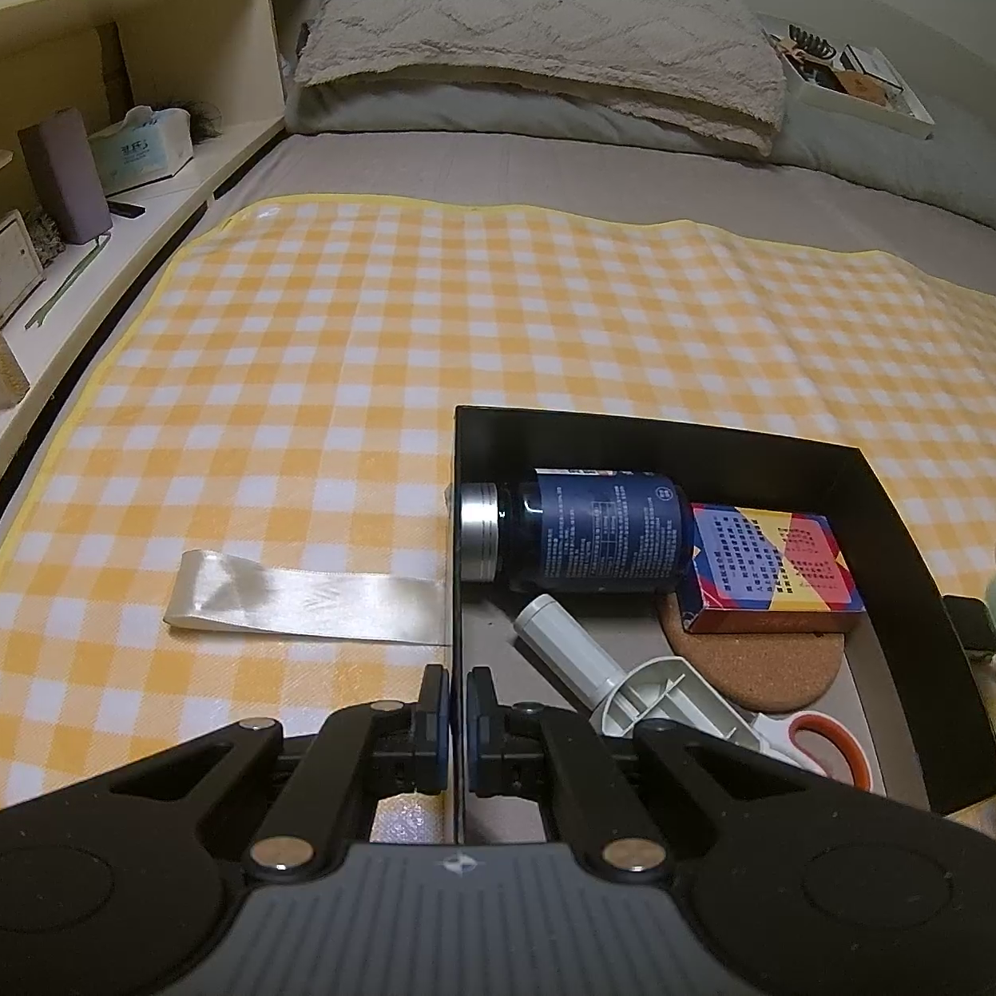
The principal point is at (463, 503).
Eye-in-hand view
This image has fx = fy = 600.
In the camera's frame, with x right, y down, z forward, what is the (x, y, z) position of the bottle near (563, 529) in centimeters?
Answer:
4.0, -0.4, 21.9
